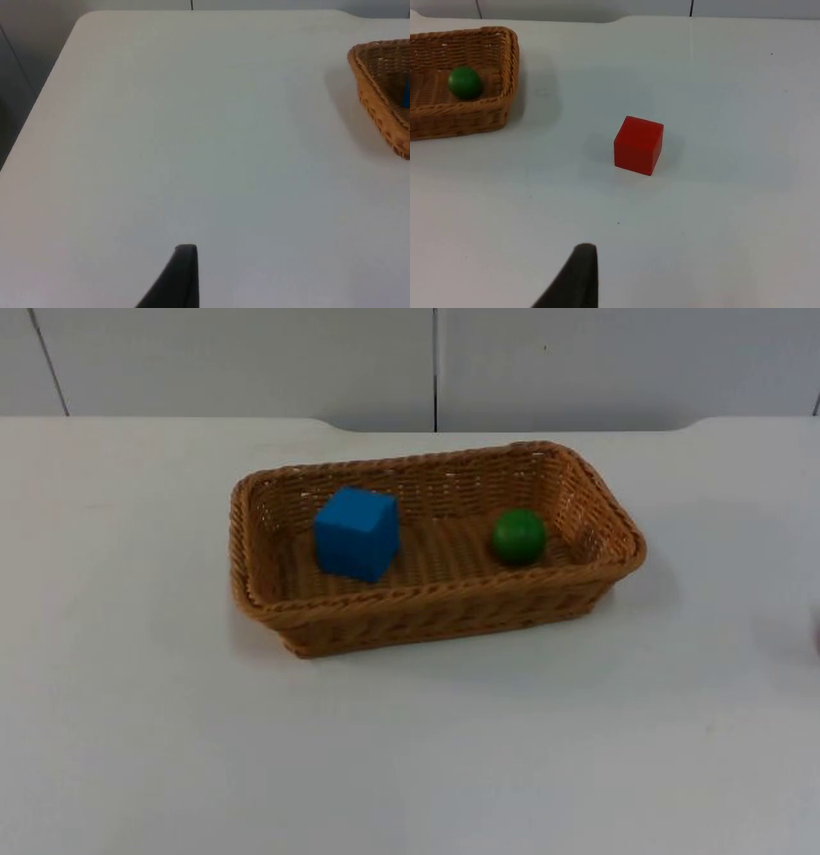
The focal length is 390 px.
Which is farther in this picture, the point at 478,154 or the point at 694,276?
the point at 478,154

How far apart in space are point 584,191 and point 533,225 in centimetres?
7.4

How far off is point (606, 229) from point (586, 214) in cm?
3.1

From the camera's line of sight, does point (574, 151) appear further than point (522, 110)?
No

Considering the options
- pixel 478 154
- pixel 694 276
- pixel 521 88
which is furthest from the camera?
pixel 521 88

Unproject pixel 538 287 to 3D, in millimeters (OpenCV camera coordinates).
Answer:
(-77, 124, 400)

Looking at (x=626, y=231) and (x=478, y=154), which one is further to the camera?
(x=478, y=154)

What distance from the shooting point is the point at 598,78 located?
619mm

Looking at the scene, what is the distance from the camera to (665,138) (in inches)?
20.93

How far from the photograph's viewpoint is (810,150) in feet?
1.68

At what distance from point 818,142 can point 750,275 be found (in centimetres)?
22.5

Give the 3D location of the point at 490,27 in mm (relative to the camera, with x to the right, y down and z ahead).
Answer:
(-191, -212, 607)

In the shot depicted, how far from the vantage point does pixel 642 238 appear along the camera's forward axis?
433mm

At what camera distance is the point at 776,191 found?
47.1 cm

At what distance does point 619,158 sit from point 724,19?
1.326 ft

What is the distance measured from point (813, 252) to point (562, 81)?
0.42 metres

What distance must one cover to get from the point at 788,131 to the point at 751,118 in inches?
2.07

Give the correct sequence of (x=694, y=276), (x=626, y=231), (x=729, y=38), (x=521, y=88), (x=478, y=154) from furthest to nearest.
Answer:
1. (x=729, y=38)
2. (x=521, y=88)
3. (x=478, y=154)
4. (x=626, y=231)
5. (x=694, y=276)

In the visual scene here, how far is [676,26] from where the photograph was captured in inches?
28.07

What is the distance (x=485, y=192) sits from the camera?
1.568 ft

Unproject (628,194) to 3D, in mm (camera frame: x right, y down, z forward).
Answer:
(18, 36, 472)

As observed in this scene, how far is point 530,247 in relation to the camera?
429mm

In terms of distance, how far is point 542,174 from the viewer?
494mm
